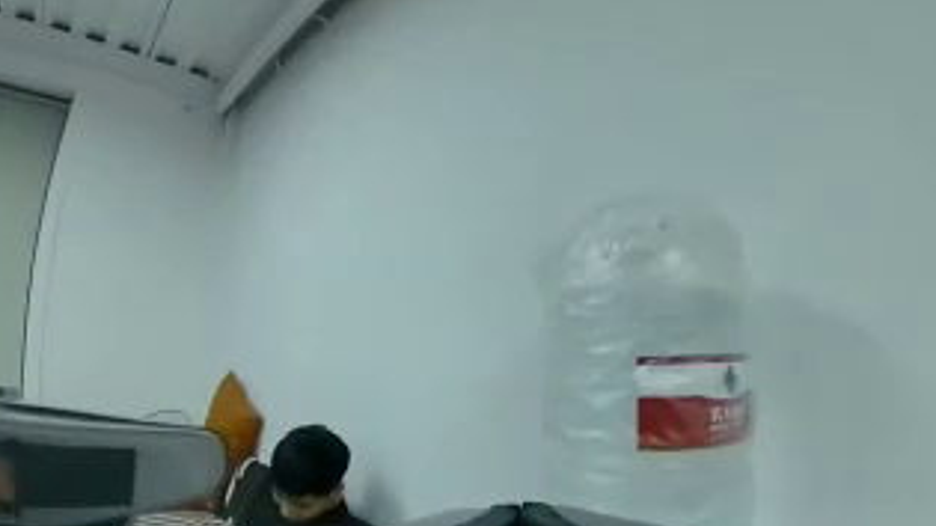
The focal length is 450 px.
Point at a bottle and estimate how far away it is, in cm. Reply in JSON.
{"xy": [652, 352], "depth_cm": 45.0}
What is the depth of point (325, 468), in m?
0.971
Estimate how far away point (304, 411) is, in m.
1.451
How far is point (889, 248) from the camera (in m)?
0.528
